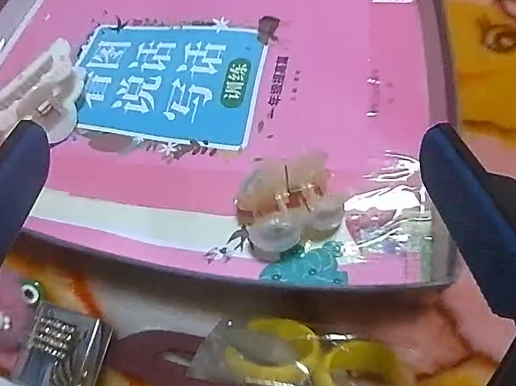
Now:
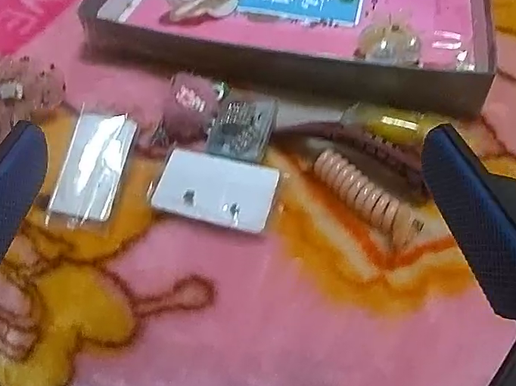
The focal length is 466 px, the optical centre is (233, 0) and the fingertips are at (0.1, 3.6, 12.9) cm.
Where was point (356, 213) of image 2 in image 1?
out of view
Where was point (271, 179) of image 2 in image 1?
out of view
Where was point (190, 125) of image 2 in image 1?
out of view
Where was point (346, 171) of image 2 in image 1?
out of view
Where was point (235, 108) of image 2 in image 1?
[50, 327]
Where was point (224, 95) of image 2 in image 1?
[38, 300]
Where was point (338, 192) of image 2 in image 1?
out of view
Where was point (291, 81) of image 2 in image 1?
[139, 271]
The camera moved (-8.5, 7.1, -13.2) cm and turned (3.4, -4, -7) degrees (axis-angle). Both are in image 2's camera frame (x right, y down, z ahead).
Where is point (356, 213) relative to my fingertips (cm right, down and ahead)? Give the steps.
Same point in image 1: out of view, so can't triangulate
Depth ~ 22.9 cm
Right of the camera ~ 6.7 cm
Down from the camera ~ 11.7 cm
From the fingertips = (right, down, depth) - fingertips = (6.7, 11.7, 22.9) - (0.1, 3.6, 12.9) = (6.6, 8.1, 10.0) cm
Between the fingers? no
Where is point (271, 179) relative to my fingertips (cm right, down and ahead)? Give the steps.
Same point in image 1: out of view, so can't triangulate
Depth ~ 24.2 cm
Right of the camera ~ 2.0 cm
Down from the camera ~ 9.9 cm
From the fingertips = (right, down, depth) - fingertips = (2.0, 9.9, 24.2) - (0.1, 3.6, 12.9) = (1.9, 6.3, 11.3) cm
Between the fingers? no
